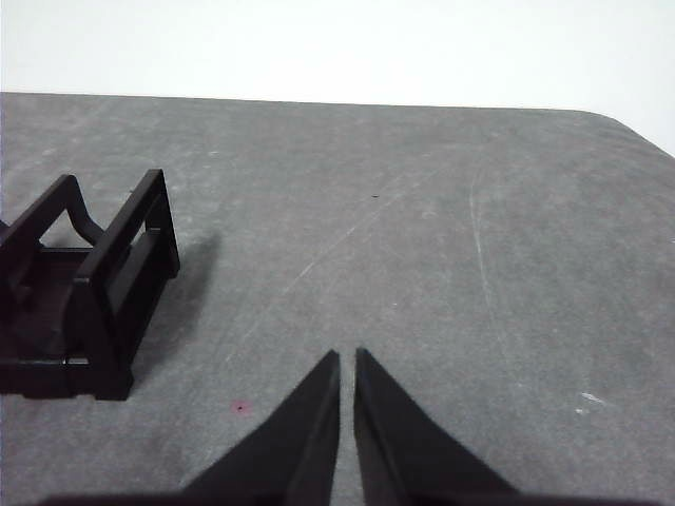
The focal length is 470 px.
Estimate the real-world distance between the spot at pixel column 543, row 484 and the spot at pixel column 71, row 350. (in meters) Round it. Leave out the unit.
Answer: 0.24
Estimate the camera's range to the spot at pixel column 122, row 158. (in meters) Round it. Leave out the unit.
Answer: 0.50
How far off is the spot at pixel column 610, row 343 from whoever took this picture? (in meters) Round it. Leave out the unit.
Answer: 0.30
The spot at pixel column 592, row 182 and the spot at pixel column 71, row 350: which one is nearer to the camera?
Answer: spot at pixel column 71, row 350
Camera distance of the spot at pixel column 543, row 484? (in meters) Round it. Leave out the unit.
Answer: 0.22
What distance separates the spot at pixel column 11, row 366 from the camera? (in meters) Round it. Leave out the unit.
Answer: 0.24
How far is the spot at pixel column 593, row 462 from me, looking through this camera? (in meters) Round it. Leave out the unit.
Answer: 0.23
